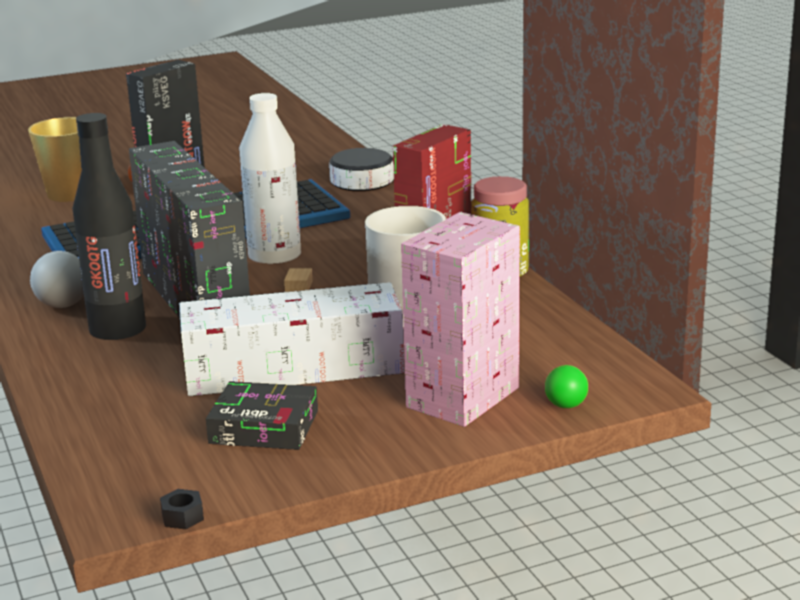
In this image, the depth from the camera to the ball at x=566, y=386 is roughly 1.27 meters.
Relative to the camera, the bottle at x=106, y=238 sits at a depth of 1.41 meters.
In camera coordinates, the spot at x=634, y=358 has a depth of 1.38 meters.
